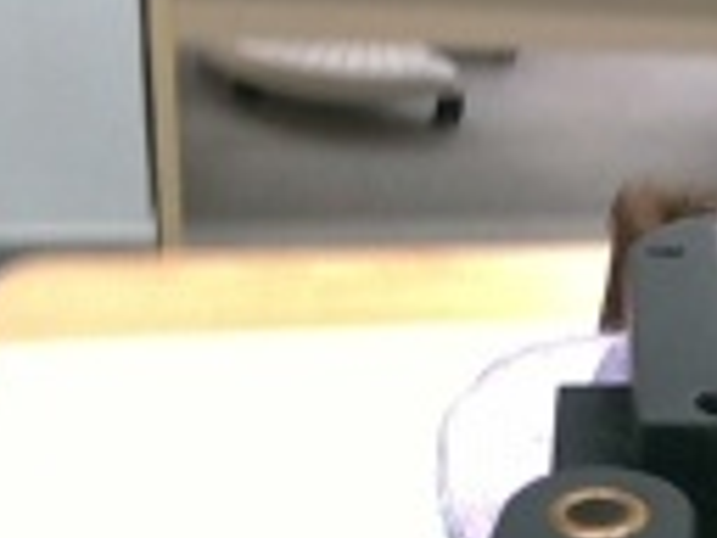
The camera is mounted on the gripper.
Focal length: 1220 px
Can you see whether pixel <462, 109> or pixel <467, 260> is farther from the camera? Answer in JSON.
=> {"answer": "pixel <462, 109>"}
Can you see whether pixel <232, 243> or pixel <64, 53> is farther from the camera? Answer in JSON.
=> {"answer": "pixel <232, 243>"}
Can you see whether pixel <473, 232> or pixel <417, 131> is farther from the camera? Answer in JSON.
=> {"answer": "pixel <417, 131>"}
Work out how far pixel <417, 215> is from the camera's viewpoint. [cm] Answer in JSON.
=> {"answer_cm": 186}
